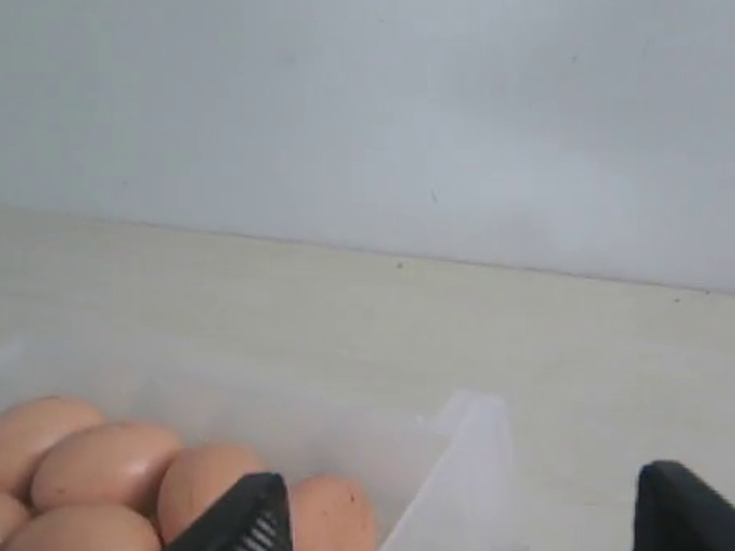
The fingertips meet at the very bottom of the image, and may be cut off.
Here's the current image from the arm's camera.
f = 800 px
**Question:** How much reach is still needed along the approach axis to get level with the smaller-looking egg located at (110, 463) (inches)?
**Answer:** 7 in

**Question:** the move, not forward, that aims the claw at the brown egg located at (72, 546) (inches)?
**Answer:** left: 5 in; down: 4 in

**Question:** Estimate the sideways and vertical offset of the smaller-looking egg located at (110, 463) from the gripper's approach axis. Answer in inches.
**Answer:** left: 5 in; down: 4 in

